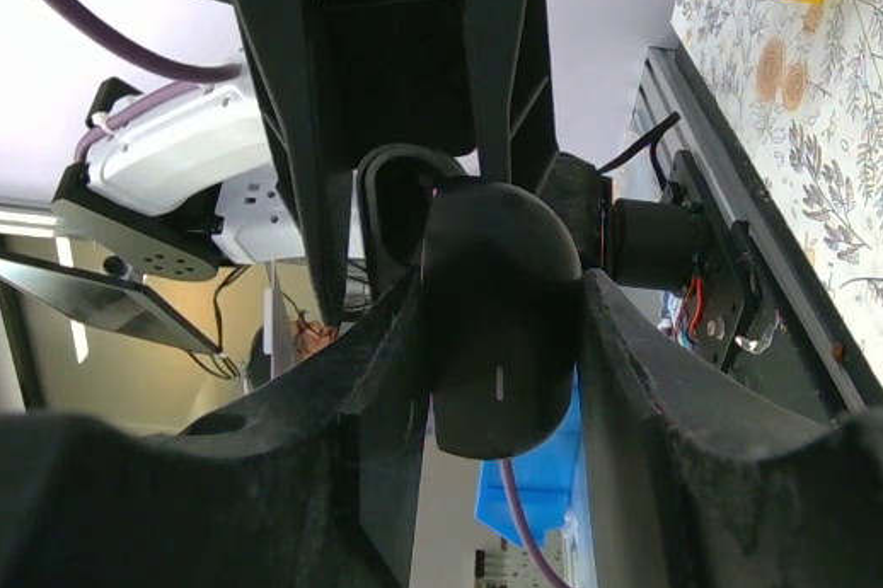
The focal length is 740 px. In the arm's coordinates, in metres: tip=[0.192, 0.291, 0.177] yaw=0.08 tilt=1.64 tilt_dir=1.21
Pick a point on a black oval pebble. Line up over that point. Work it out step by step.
Black oval pebble: at (502, 363)
Where the gripper would land: right of the image
Gap right in the image ≈ -0.001 m
Gap up in the image ≈ -0.024 m
Image right, in the arm's axes = (cos(yaw), sin(yaw)) = (cos(0.08), sin(0.08)) = (0.997, 0.080)
Image up, in the arm's axes = (-sin(yaw), cos(yaw)) = (-0.080, 0.997)
Move = gap right · image right + gap up · image up = -0.001 · (0.997, 0.080) + (-0.024) · (-0.080, 0.997) = (0.001, -0.024) m
New position = tip + move = (0.192, 0.291) + (0.001, -0.024) = (0.193, 0.267) m
Length of the move = √(0.001² + (-0.024)²) = 0.024 m
Lined up before the move (within 0.02 m)? 0.024 ≥ 0.02, so no
